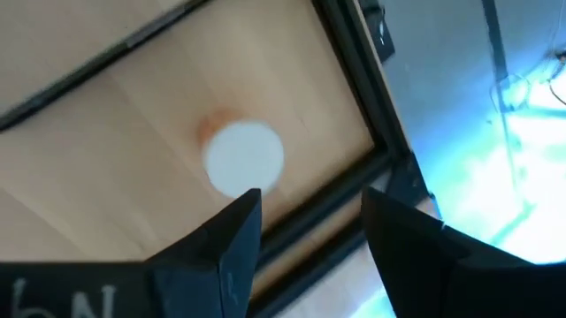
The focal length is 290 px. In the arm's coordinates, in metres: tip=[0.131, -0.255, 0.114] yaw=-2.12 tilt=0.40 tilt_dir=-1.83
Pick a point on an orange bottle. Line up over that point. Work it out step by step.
Orange bottle: at (243, 156)
Going straight down, the gripper lands at: (261, 169)
Error right in the picture ≈ -0.010 m
Error up in the picture ≈ 0.008 m
Picture right, in the arm's axes = (cos(yaw), sin(yaw)) = (cos(-2.12), sin(-2.12)) = (-0.522, -0.853)
Picture up, in the arm's axes = (-sin(yaw), cos(yaw)) = (0.853, -0.522)
Move = error right × picture right + error up × picture up = -0.010 × (-0.522, -0.853) + 0.008 × (0.853, -0.522) = (0.012, 0.004) m
Goal = tip + move = (0.131, -0.255) + (0.012, 0.004) = (0.143, -0.251) m
Length of the move = √(0.012² + 0.004²) = 0.013 m
Lined up already (within 0.02 m)? 0.013 < 0.02, so yes
